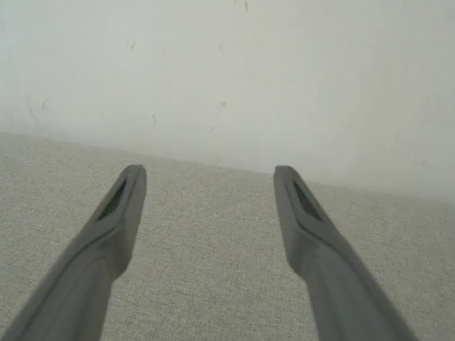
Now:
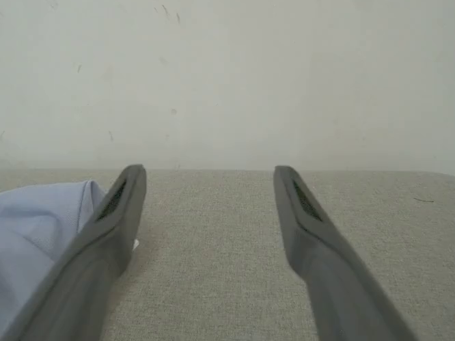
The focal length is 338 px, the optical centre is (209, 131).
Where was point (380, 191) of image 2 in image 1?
[443, 227]
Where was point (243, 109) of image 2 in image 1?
[297, 113]
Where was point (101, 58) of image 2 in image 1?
[156, 39]
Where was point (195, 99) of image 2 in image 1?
[247, 95]
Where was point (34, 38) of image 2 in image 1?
[91, 9]
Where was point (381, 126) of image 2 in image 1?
[445, 152]
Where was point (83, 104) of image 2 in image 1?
[131, 83]
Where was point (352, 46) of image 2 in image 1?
[431, 63]
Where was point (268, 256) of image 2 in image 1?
hidden
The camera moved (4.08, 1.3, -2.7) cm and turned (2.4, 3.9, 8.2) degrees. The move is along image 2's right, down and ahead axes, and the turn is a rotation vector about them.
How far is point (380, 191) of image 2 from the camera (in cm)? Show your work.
Match in image 1: (443, 227)
Lens distortion: too large to triangulate
Depth by eye ≈ 40.8 cm
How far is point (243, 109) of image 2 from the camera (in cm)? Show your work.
Match in image 1: (297, 113)
Lens distortion: small
Without the rotation = (297, 113) rotated by (-2.4, -3.9, -8.2) degrees = (270, 117)
Disparity in x = 270 - 243 = 27 px
Pixels from centre = 270 - 209 = 61 px
Depth = (focal length * move right - pixels from centre * move ahead) / disparity = (338 * 4.08 - 61 * (-2.7)) / 27 = (1379.04 - (-164.7)) / 27 = 1543.74 / 27 = 57.2 cm
